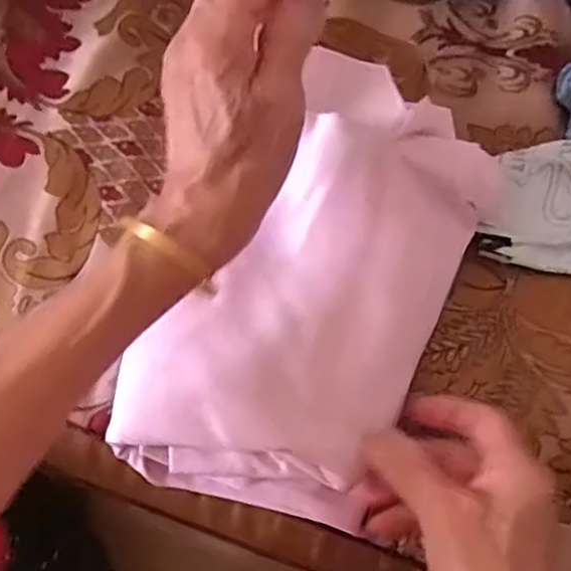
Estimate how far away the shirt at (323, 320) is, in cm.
38.1
